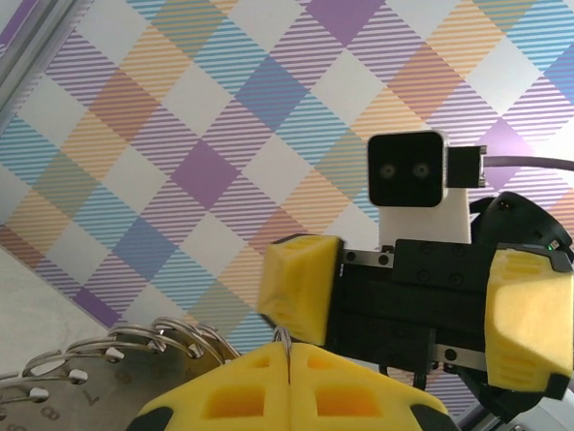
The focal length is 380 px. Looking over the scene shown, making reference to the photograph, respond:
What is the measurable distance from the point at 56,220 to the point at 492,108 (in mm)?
772

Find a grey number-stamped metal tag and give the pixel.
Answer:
(50,414)

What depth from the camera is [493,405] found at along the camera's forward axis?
0.28 m

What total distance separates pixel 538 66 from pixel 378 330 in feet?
2.02

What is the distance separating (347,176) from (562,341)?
53.7 centimetres

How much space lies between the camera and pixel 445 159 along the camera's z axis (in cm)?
20.4

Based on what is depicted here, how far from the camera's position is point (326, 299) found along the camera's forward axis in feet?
0.62

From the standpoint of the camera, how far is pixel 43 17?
58.3 cm

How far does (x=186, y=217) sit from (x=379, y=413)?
636 millimetres

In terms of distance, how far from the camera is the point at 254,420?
60 mm

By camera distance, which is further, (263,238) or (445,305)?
(263,238)

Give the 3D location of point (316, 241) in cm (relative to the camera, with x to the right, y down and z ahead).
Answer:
(1.5, 1.3, 19.1)

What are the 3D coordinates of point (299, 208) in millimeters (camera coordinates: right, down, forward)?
(22, -12, 660)

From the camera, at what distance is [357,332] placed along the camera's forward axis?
0.679 feet

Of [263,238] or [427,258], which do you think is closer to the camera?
[427,258]

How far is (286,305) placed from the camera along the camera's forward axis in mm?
156

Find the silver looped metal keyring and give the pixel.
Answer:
[128, 348]

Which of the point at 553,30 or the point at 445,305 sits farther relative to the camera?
the point at 553,30

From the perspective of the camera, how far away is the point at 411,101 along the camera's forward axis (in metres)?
0.62
